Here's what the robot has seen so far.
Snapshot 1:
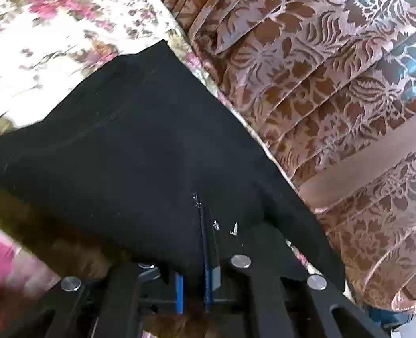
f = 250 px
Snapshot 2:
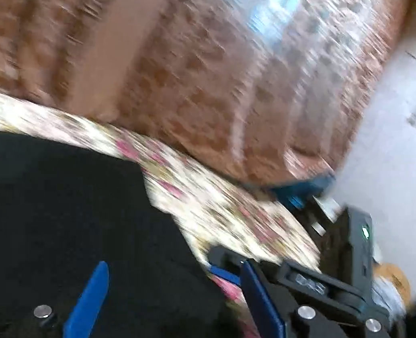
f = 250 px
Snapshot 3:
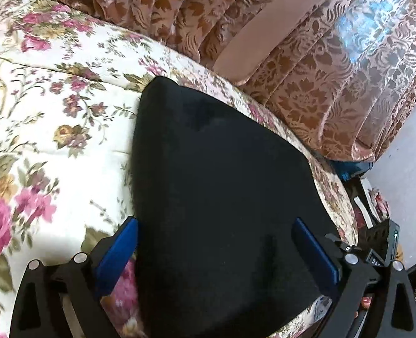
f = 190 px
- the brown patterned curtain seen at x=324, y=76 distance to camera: 0.498 m
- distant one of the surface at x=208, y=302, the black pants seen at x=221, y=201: the black pants seen at x=221, y=201
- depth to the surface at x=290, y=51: 0.457 m
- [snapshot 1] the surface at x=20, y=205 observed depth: 0.106 m
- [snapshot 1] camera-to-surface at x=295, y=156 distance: 0.620 m
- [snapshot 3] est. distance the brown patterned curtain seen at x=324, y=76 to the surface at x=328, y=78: 0.015 m
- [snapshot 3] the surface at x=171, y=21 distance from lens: 0.367 m
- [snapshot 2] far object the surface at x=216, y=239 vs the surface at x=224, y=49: the surface at x=224, y=49
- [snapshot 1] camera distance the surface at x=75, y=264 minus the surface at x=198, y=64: -0.380 m
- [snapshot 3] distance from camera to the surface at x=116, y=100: 0.186 m
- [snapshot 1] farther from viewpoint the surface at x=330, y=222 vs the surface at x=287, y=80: the surface at x=330, y=222
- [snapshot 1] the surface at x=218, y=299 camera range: 0.070 m
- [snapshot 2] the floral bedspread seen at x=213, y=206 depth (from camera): 0.579 m
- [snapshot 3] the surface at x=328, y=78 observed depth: 0.492 m
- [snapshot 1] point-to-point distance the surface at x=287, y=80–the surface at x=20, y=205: 0.538 m
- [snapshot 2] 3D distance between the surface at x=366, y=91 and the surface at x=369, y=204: 0.648 m
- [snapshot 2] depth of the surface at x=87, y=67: 0.448 m
